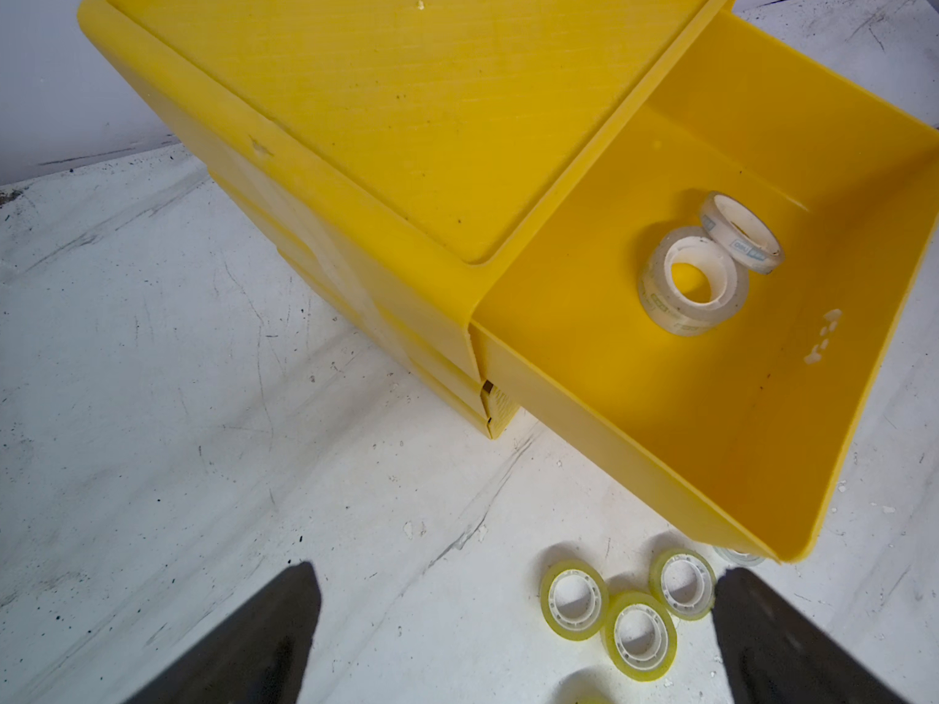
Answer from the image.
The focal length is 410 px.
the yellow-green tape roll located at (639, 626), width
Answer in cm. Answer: 4.8 cm.
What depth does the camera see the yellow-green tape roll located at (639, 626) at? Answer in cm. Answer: 29.2 cm.
